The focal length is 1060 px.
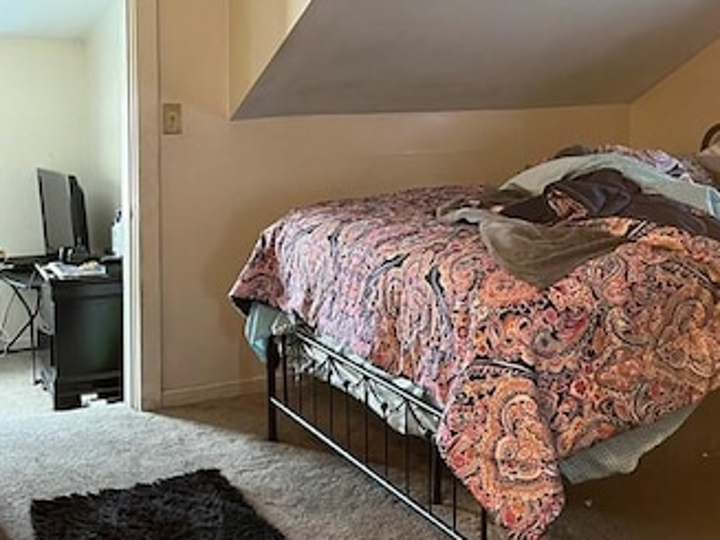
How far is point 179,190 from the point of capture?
4.24 metres

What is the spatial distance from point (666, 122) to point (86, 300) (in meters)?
2.87

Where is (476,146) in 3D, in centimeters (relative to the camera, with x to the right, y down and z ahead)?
(54, -57, 483)

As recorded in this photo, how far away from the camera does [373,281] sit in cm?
298

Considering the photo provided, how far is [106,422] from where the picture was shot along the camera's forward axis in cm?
413

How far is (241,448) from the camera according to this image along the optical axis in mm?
3816

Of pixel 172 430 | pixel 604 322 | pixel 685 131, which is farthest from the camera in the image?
pixel 685 131

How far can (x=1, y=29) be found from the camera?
208 inches

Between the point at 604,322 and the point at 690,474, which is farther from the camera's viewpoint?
the point at 690,474

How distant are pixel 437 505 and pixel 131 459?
1137mm

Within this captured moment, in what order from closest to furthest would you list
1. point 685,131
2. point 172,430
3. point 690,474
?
point 690,474, point 172,430, point 685,131

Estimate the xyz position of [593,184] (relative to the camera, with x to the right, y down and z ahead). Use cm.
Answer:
(65, -24, 292)

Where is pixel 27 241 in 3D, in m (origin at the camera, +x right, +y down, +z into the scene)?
(-1.75, -0.16, 5.61)

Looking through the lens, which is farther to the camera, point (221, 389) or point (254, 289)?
point (221, 389)

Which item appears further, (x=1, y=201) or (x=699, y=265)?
(x=1, y=201)

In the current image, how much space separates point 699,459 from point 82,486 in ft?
6.33

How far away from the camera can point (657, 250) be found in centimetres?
258

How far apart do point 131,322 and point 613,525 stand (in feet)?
6.81

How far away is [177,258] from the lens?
4.27 meters

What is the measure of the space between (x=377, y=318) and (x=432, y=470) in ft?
1.78

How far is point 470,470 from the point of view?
241 cm

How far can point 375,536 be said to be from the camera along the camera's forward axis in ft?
10.2

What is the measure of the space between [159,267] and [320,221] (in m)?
0.98
